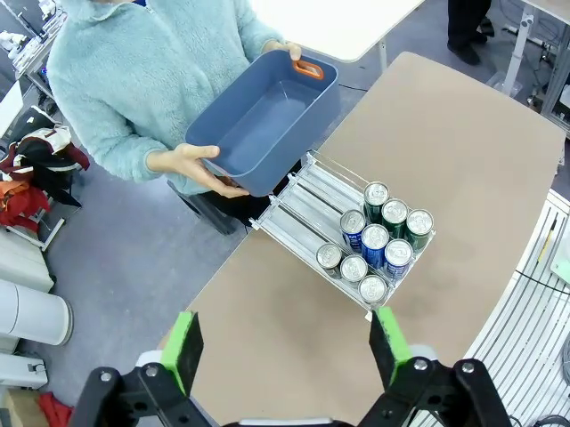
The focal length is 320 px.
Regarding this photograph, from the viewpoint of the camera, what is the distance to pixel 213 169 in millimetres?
564

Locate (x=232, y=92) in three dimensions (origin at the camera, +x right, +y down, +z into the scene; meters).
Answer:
(-0.109, -0.250, 0.612)

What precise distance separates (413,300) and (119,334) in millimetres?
1920

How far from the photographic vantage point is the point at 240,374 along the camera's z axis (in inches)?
27.36

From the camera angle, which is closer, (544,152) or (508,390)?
(508,390)

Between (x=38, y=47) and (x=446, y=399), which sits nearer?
(x=446, y=399)

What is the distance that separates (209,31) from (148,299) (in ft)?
5.757

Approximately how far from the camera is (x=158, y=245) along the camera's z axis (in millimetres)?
2003

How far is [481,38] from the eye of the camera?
6.087 ft

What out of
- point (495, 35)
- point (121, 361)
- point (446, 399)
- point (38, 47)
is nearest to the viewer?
point (446, 399)

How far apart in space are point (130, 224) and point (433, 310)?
2114 millimetres

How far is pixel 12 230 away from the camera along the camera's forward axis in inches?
75.44

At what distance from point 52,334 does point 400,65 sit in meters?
2.602

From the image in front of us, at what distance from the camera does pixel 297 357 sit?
0.677 metres

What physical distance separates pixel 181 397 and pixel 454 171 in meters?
0.806

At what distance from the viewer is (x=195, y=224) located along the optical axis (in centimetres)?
198.2

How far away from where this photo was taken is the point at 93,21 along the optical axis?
0.424 m

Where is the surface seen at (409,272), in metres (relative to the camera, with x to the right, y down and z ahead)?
(0.274, 0.127, 0.676)

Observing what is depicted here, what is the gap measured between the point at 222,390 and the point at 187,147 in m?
0.566

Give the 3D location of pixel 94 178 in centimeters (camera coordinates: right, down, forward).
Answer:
(-171.2, -33.8, 249.5)

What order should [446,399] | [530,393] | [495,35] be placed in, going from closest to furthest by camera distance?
1. [446,399]
2. [530,393]
3. [495,35]

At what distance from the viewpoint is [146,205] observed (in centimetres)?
217.0

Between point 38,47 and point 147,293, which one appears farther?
point 38,47
